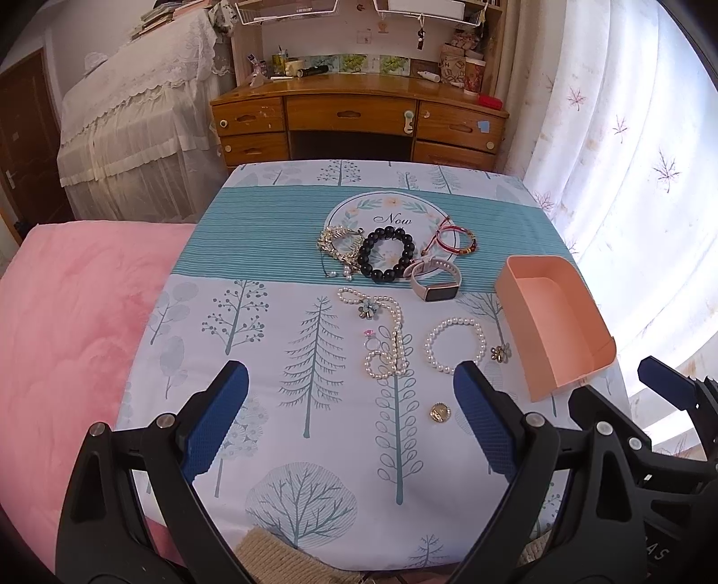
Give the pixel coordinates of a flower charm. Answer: [501, 353]
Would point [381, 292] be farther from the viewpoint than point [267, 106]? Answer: No.
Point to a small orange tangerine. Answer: Not visible.
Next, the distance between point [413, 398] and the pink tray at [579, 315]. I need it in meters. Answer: 0.273 m.
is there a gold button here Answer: Yes.
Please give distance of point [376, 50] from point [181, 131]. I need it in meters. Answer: 1.050 m.
